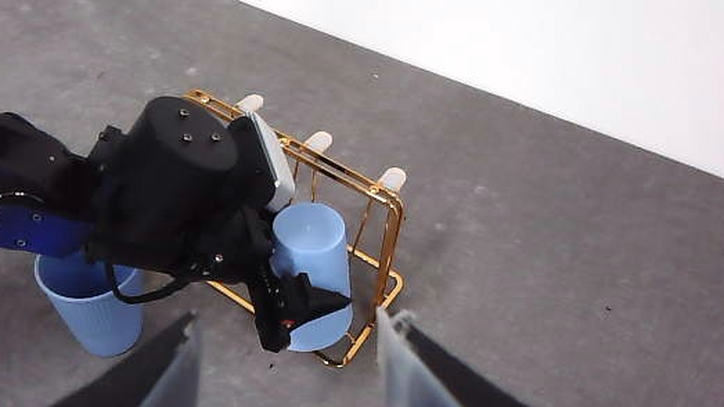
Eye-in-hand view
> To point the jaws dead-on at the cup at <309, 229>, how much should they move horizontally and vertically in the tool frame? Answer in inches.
It's 0.3 in to the right and 3.1 in down.
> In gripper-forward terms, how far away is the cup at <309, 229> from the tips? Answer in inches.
9.3 in or so.
